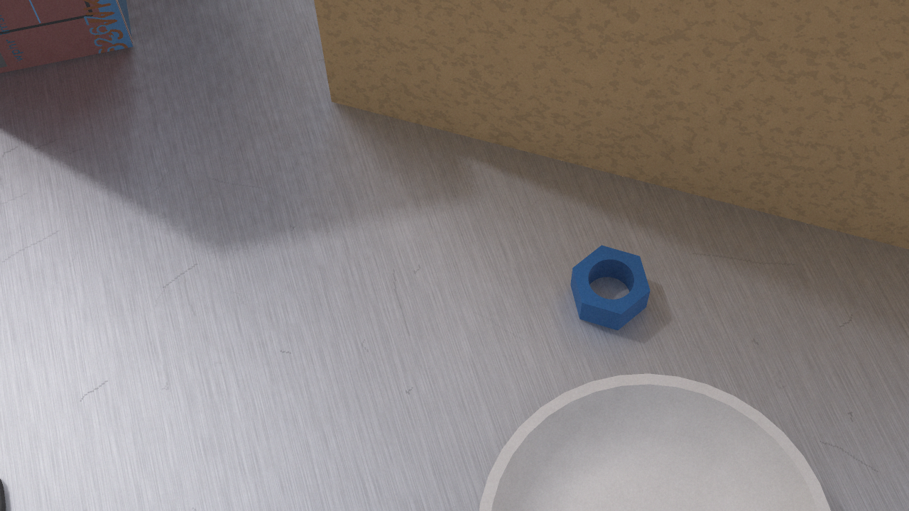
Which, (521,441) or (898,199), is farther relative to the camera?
(898,199)

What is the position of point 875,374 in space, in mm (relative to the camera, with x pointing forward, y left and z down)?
(345, -115, 32)

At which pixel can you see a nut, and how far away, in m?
(616, 269), 0.356 m

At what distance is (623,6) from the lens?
1.035 feet

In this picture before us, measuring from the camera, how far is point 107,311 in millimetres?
359

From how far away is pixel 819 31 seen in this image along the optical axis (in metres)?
0.30

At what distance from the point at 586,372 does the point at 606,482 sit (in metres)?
0.03

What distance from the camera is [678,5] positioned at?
30.9 cm

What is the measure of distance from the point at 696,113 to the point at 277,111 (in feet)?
0.43

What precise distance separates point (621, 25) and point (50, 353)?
18.0 centimetres

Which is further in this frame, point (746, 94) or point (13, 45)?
point (13, 45)

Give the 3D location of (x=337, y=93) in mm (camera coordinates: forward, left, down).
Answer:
(389, 36, -50)

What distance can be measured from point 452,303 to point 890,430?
0.403ft

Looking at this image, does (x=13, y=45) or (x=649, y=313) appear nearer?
(x=649, y=313)

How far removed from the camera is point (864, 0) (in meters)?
0.29

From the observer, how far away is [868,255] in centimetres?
36.3

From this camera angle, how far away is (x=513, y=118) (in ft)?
1.22

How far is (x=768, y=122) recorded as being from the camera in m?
0.34
